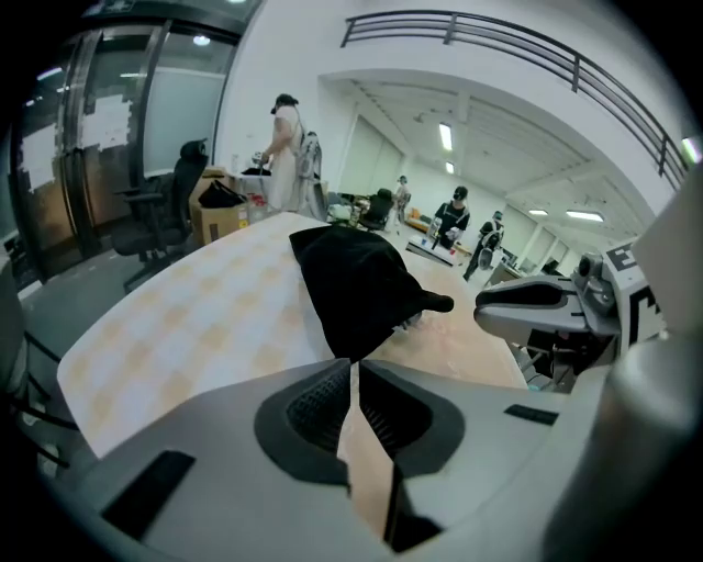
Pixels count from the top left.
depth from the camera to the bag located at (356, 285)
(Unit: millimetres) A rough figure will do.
Estimated at 207 millimeters.
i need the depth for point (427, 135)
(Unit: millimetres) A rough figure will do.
About 3159 millimeters from the camera.
